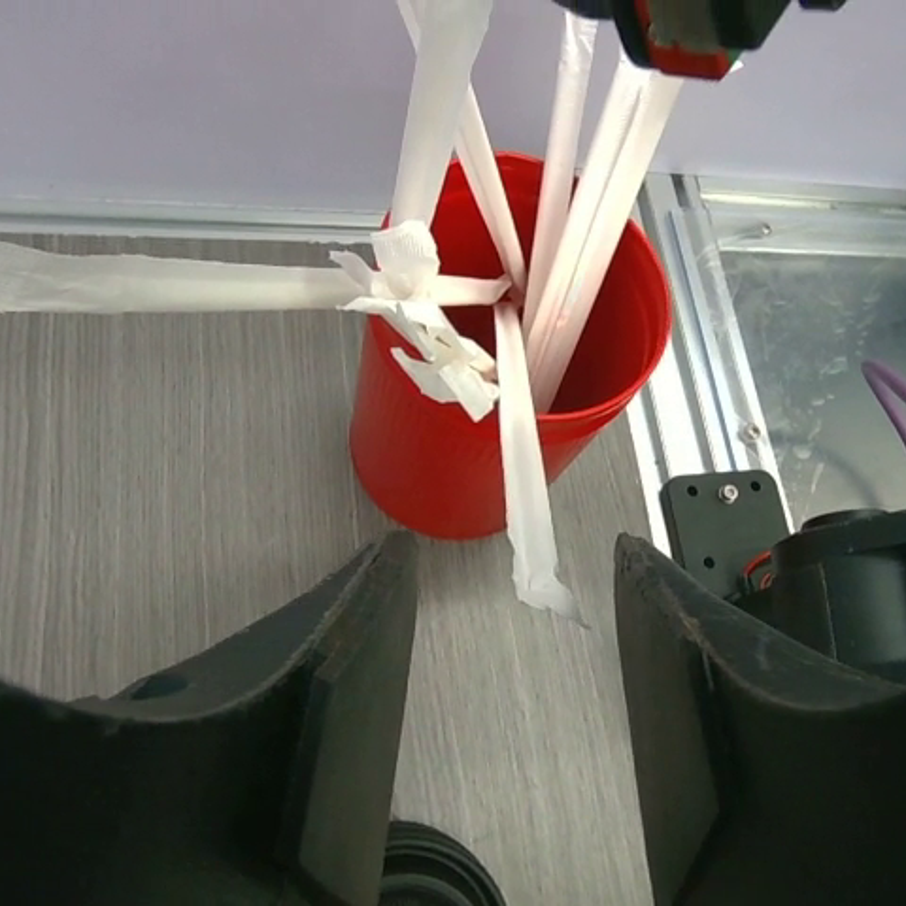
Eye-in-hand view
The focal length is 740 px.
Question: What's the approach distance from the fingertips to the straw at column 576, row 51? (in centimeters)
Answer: 17.2 cm

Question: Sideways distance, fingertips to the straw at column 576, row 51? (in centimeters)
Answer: 2.0 cm to the right

